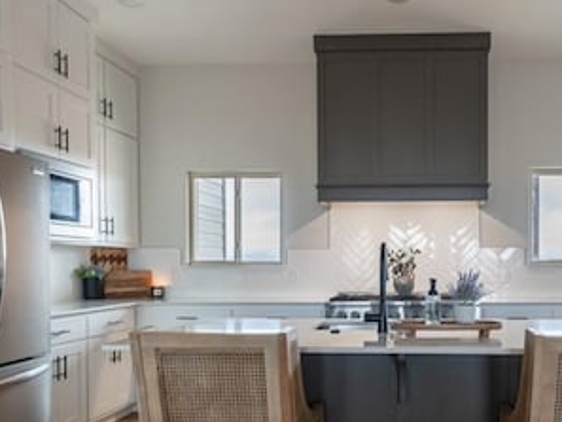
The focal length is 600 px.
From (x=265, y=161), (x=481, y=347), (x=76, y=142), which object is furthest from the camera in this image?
(x=265, y=161)

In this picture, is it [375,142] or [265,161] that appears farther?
[265,161]

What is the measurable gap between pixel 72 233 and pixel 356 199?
1961 mm

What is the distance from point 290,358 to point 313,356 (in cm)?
51

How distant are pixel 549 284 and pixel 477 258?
0.64 metres

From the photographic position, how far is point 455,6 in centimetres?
390

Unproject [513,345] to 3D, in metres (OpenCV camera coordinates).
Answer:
(0.87, 0.50, 2.09)

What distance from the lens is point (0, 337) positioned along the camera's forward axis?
119 inches

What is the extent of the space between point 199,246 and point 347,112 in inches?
71.5

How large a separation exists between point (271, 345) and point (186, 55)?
3.89 metres

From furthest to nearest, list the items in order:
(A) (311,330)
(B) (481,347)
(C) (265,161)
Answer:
(C) (265,161)
(A) (311,330)
(B) (481,347)

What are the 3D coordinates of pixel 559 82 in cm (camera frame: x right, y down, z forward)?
(230, -108, 475)

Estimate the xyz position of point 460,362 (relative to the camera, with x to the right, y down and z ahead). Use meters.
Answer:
(0.69, 0.59, 2.20)

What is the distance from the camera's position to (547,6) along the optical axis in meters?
3.77

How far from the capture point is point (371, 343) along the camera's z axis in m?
2.24

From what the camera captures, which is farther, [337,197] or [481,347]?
[337,197]

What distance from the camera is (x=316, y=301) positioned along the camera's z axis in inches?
188

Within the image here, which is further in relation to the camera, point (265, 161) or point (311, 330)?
point (265, 161)

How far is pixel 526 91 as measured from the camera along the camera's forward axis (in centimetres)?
481

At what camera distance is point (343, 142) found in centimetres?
453

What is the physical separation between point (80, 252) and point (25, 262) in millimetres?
1946

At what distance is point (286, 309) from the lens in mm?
4664

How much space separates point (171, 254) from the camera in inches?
214
